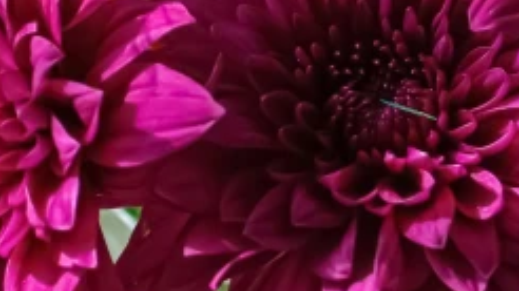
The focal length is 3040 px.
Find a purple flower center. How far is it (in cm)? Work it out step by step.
Location: (380, 98)
Edges: (347, 49), (416, 142)
Size in the image = √((416 − 347)² + (142 − 49)²) = 116 px
Real size ≈ 2.3 cm
Distance = focal length × real size ÷ size in the image = 3040 × 2.3 ÷ 116 = 60.3 cm
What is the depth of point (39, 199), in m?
0.588
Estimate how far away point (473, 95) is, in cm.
60.4
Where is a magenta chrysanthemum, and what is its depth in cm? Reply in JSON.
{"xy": [397, 165], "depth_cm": 59.9}
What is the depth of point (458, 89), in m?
0.603
